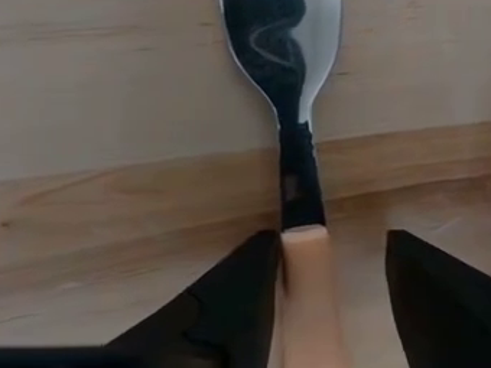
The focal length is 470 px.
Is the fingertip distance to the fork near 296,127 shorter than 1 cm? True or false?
false
